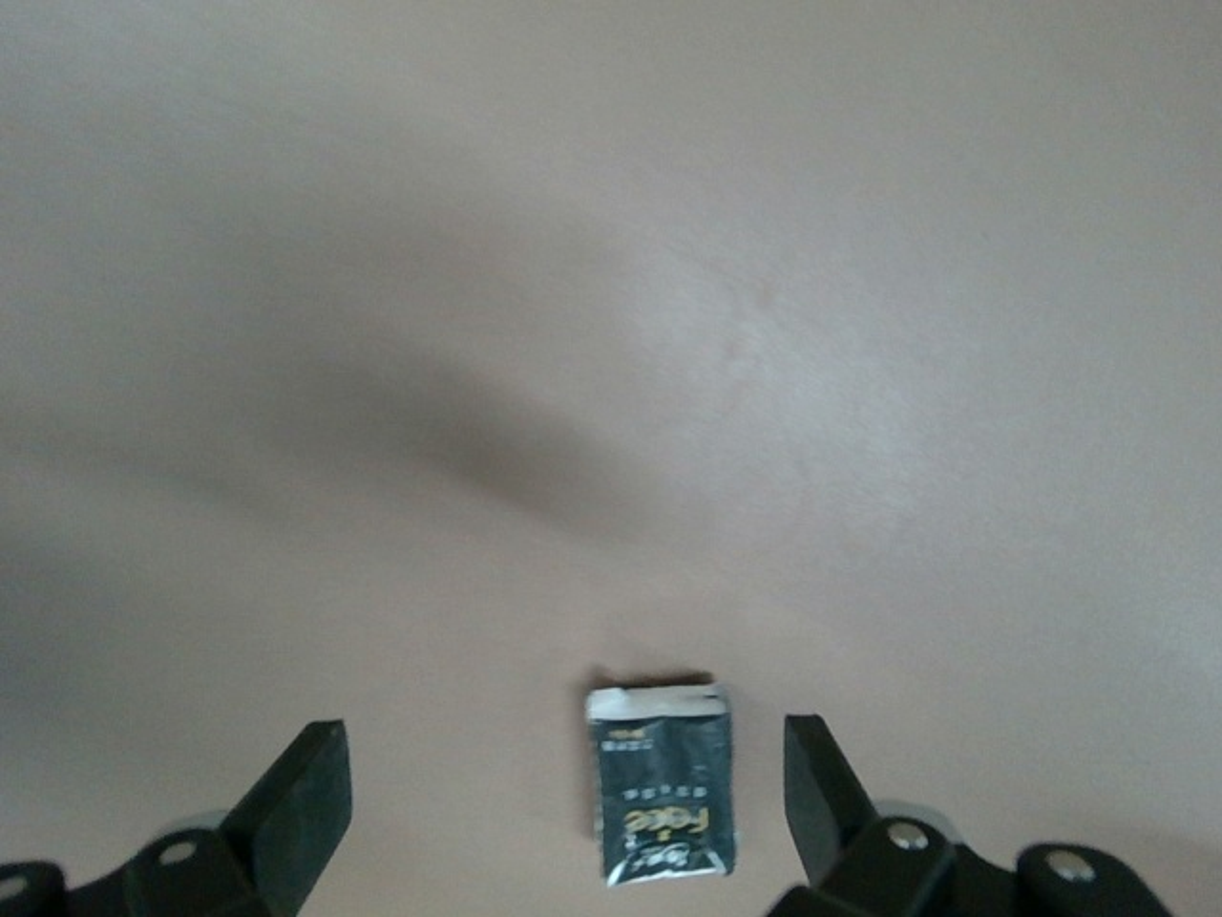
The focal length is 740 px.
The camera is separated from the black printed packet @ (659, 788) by 264 mm.
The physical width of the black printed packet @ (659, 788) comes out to 50 mm.
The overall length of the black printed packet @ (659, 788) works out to 72 mm.
